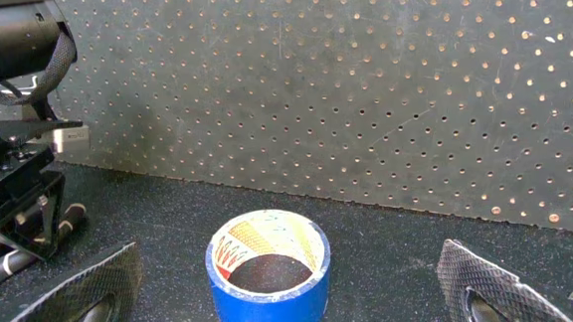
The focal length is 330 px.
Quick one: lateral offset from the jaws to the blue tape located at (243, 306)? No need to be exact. My estimate is 0.03m left.
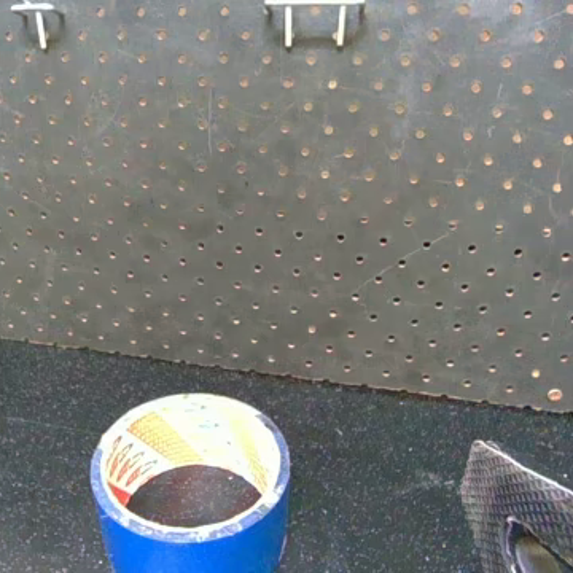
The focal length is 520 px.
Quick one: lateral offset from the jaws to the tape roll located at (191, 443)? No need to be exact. My estimate is 0.02m left.
